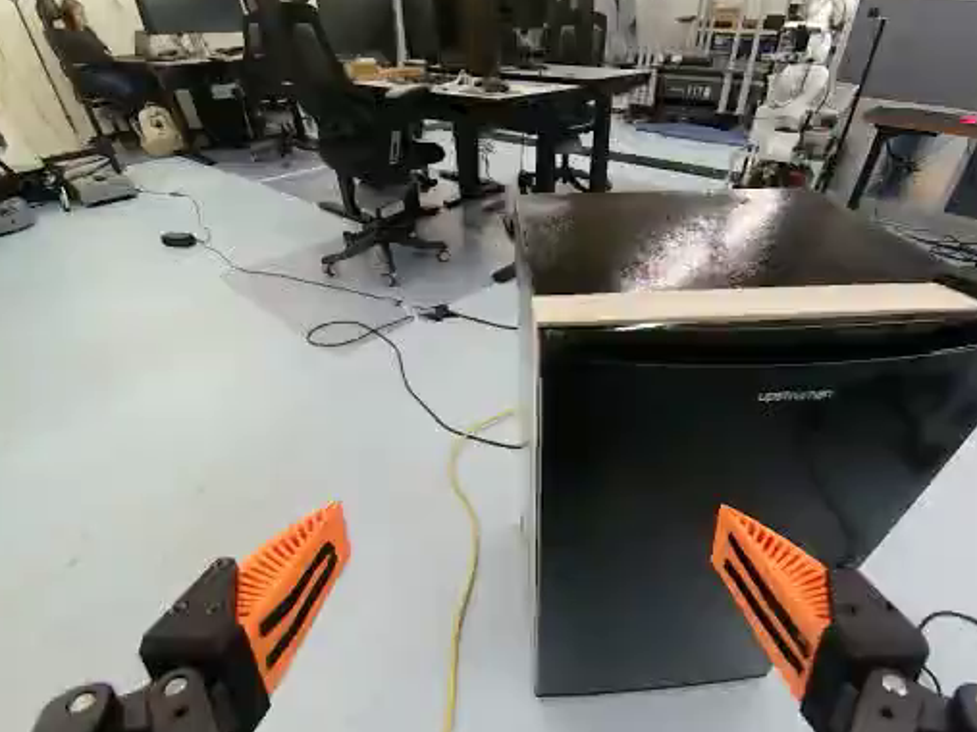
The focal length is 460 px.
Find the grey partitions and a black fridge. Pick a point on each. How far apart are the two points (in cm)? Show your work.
Grey partitions: at (947, 64), depth: about 232.1 cm
Black fridge: at (650, 515), depth: about 52.4 cm
Offset across the image: about 284.1 cm
Depth offset = 232.1 - 52.4 = 179.7 cm
Straight-line distance = sqrt(offset across the image^2 + depth offset^2) = sqrt(284.1^2 + 179.7^2) = 336.2 cm
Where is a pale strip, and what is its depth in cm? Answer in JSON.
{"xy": [744, 307], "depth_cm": 41.6}
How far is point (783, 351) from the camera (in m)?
0.396
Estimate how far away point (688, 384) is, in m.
0.406
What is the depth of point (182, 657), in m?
0.105
